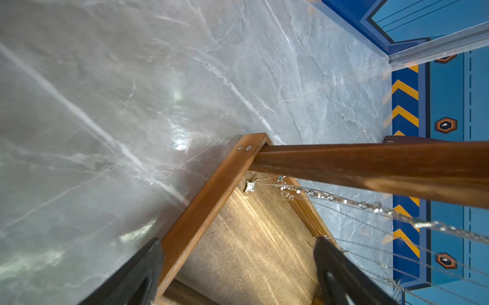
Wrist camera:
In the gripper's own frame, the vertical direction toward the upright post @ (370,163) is up.
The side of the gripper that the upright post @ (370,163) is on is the right.
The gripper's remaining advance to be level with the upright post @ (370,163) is 0.01 m.
